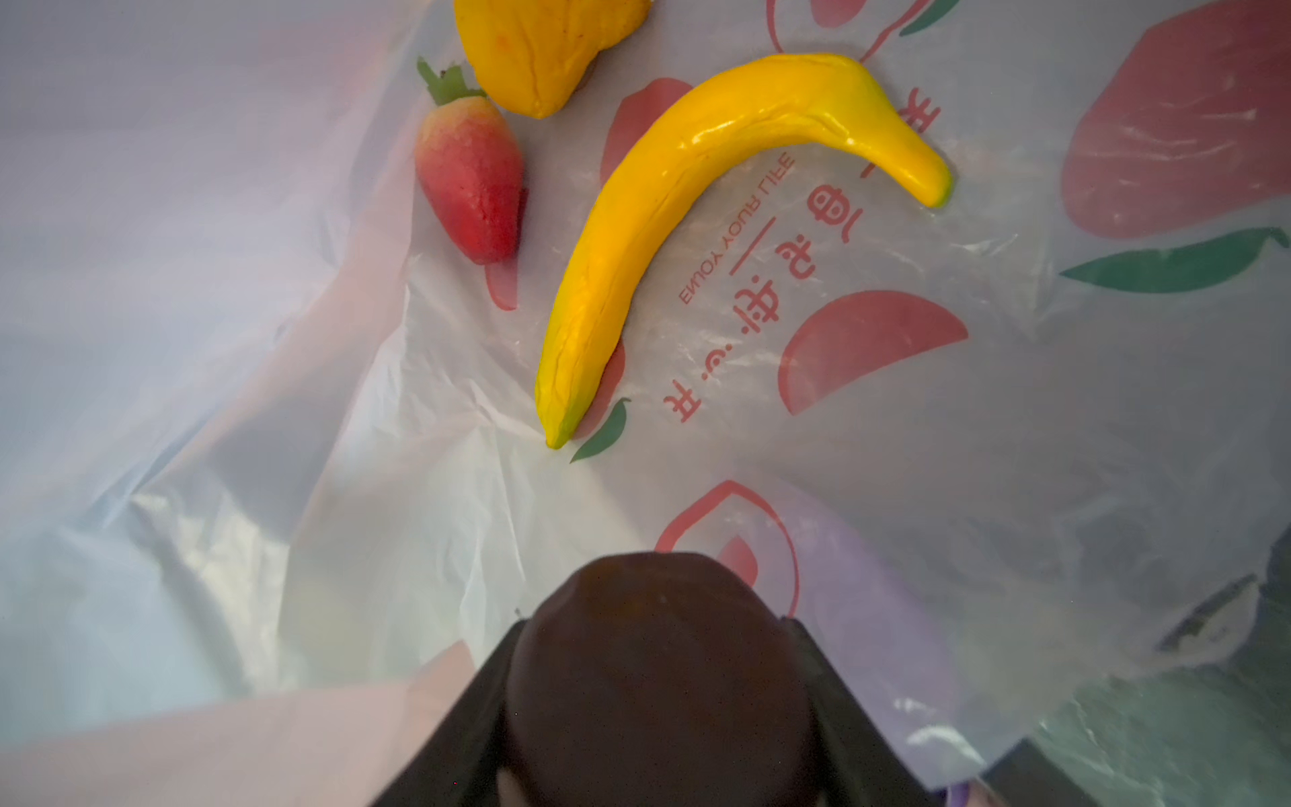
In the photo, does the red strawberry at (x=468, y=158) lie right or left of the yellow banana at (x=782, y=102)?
left
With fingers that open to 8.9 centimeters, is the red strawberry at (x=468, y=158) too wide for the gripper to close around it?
no
